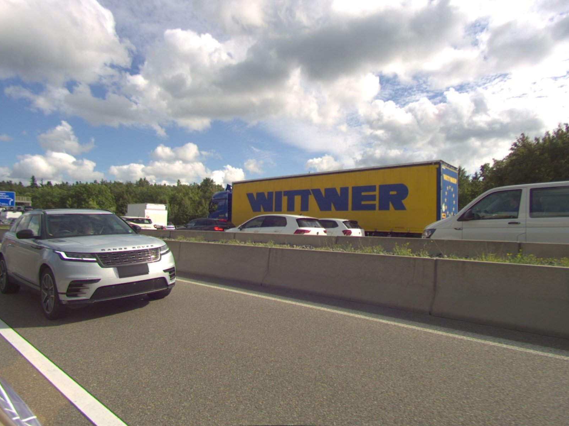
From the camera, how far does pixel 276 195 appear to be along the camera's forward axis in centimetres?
2123

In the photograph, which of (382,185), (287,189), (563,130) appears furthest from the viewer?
(563,130)

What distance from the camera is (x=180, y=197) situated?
63.8 metres

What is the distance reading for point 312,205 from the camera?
19.5m

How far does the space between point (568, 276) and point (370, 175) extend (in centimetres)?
1317

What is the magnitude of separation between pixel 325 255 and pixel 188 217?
55734 millimetres

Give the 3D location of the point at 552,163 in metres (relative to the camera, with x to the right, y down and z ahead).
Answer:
(20.48, -3.69, 27.20)

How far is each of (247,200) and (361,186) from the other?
8184 millimetres

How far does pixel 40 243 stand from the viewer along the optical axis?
6.78m

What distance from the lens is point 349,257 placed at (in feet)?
20.8

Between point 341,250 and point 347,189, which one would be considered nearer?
point 341,250

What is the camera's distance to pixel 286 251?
7.38m

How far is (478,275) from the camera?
4.96m

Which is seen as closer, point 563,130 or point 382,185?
point 382,185

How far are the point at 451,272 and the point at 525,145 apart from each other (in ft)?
96.5

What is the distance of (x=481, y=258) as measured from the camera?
224 inches

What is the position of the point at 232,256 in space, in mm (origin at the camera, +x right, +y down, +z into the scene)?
(-1234, 991, 8395)

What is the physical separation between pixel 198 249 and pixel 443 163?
1103 cm

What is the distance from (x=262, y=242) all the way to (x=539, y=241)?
19.4 feet

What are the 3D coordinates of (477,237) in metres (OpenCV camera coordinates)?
(3.96, 0.49, 7.31)

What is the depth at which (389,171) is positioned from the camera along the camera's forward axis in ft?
54.5

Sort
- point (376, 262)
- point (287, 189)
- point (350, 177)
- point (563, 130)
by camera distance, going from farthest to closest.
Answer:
point (563, 130), point (287, 189), point (350, 177), point (376, 262)

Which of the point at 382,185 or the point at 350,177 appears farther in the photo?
the point at 350,177
